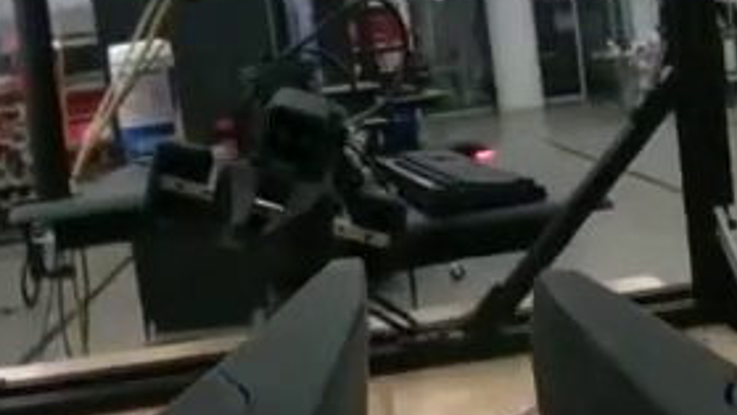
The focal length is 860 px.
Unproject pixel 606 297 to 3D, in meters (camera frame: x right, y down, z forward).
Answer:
(0.026, 0.010, 0.094)

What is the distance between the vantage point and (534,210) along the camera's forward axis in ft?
3.536

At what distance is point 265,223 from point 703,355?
20.19 inches

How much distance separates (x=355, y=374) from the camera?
0.272ft

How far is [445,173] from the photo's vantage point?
1235 millimetres

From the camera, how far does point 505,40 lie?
16.532 feet

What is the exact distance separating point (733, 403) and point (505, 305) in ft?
2.456

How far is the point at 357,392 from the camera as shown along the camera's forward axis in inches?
3.32

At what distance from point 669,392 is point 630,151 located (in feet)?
2.441

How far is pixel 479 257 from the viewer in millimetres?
1096

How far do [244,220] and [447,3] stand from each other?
4.623 metres

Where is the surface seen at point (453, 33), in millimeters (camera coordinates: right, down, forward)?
(503, -1038, 5020)

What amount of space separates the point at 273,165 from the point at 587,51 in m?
4.694

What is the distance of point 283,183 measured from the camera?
58.6 centimetres

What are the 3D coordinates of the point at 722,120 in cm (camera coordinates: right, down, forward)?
(32.3, -8.0, 77.3)

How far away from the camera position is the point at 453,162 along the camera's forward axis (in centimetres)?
137.4

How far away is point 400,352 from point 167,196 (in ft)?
0.956

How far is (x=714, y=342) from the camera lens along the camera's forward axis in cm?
74.7
